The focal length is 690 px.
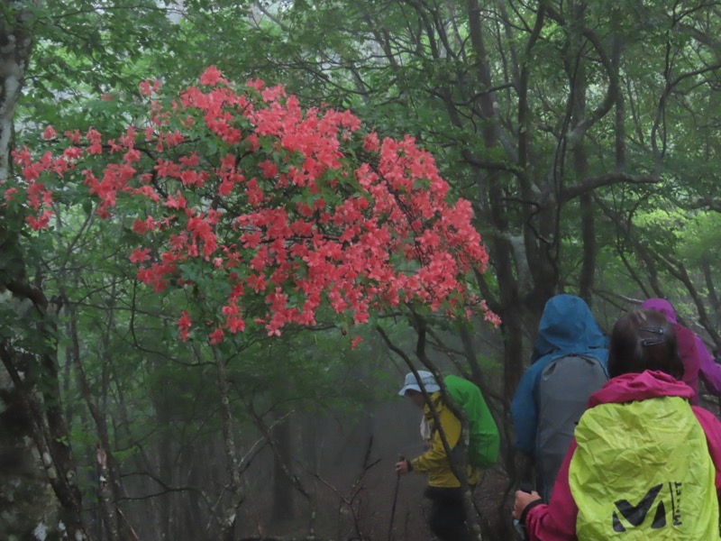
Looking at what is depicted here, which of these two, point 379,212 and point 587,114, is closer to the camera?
point 379,212

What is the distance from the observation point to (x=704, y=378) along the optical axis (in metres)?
3.87

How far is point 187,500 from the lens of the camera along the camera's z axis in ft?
48.4

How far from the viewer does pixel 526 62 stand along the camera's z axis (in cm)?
720

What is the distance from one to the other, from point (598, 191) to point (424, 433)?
657 cm

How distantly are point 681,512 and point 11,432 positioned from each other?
330 centimetres

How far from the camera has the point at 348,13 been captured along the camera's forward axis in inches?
361

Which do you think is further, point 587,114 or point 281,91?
point 587,114

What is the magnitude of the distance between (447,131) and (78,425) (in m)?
7.85

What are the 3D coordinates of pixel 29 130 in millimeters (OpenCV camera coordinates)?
(-2234, -945, 4672)

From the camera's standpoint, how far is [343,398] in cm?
1258

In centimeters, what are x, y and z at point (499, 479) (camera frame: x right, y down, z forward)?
(305, 457, 1517)

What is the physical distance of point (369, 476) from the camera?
20109mm

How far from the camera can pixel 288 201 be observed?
138 inches

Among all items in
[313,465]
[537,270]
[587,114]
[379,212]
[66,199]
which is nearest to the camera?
[66,199]

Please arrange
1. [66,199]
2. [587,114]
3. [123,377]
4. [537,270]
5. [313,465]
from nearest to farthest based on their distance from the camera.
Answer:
1. [66,199]
2. [537,270]
3. [587,114]
4. [123,377]
5. [313,465]

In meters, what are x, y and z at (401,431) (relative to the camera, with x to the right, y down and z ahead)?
(1.57, 6.15, 26.47)

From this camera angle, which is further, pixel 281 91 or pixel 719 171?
pixel 719 171

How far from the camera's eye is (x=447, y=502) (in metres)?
4.92

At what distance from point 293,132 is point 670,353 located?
192cm

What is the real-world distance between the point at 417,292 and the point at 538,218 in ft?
16.4

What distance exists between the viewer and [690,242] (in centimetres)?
1429

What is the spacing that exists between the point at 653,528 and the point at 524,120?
6.16m
